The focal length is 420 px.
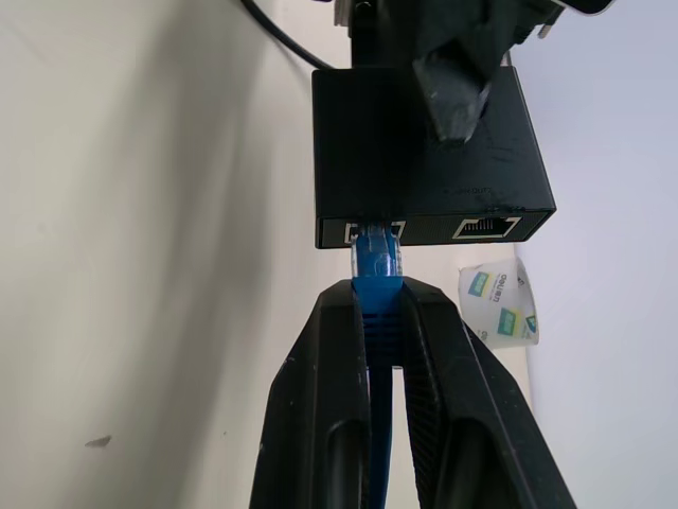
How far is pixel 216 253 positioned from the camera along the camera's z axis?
0.16 meters

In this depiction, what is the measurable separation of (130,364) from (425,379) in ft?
0.29

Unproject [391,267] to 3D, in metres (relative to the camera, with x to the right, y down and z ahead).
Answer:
(0.013, 0.003, 0.095)

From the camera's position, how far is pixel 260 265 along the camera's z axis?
0.587 ft

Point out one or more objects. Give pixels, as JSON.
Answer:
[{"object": "blue Ethernet cable", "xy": [376, 268]}]

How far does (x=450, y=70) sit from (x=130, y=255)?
10.2 centimetres

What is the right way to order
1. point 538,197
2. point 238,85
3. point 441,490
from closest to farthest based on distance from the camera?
point 441,490 → point 538,197 → point 238,85

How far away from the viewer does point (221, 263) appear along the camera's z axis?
16.0 cm

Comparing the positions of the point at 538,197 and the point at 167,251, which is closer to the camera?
the point at 538,197

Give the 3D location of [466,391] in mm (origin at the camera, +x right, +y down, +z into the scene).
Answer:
(20, 20, 61)

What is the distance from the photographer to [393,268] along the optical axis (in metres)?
0.10

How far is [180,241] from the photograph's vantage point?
144 mm

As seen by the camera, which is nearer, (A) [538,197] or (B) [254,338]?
(A) [538,197]

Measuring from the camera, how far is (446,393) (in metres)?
0.06

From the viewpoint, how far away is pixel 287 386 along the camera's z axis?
0.07 meters

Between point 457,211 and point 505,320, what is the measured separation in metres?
0.35

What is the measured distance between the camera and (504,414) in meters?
0.06
